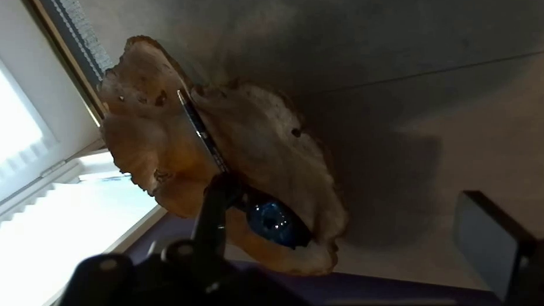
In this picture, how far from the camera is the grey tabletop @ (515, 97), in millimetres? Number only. 306
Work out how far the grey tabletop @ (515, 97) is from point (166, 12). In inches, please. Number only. 12.4
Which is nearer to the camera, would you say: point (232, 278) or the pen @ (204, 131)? point (232, 278)
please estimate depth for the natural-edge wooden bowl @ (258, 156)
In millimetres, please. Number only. 449
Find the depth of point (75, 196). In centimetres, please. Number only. 153.5
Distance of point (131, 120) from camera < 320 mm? No.
